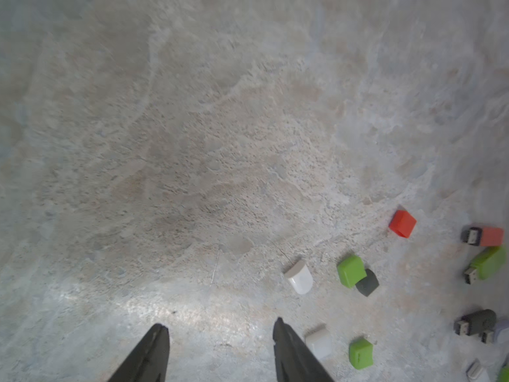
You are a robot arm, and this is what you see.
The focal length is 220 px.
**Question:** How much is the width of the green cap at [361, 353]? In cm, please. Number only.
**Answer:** 2.1

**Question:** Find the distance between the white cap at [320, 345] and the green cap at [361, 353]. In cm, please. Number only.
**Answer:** 3.9

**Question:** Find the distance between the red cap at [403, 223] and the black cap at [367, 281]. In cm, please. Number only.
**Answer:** 5.2

